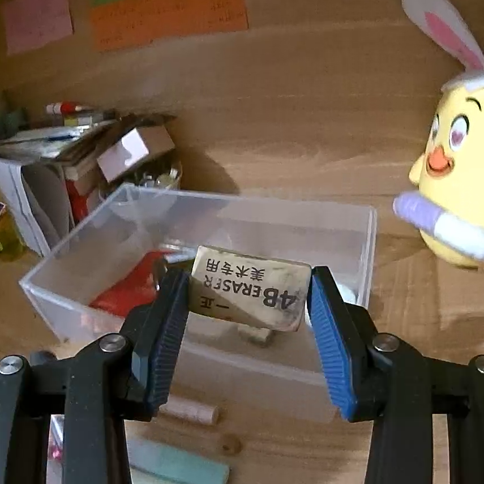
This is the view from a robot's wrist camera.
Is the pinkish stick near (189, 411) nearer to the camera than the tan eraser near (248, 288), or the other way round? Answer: The tan eraser is closer to the camera.
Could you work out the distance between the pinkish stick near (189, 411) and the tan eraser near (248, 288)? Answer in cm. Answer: About 15.3 centimetres, straight-line.
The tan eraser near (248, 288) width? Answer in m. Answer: 0.023 metres
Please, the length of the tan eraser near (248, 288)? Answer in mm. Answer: It's 39 millimetres long.
